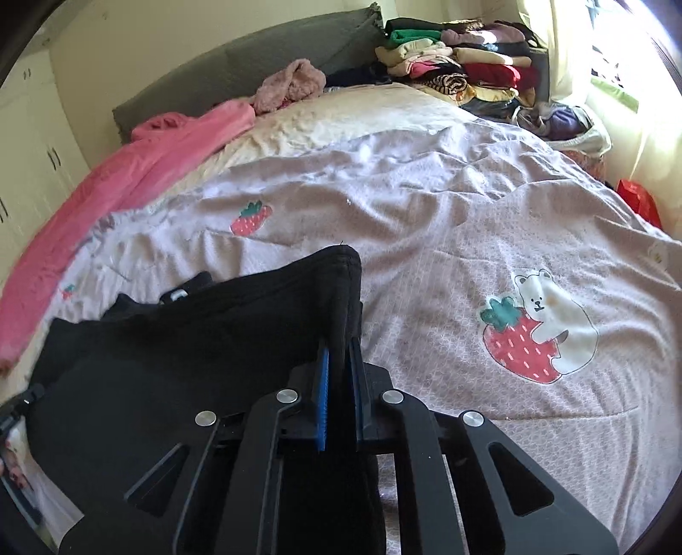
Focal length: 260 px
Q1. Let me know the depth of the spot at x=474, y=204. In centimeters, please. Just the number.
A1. 21.7

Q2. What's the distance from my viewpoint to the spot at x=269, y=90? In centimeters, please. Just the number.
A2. 111.0

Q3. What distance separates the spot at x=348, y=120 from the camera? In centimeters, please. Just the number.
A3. 62.3

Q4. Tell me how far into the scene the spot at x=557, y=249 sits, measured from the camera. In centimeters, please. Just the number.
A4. 17.0

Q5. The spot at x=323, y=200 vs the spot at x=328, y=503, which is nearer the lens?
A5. spot at x=328, y=503

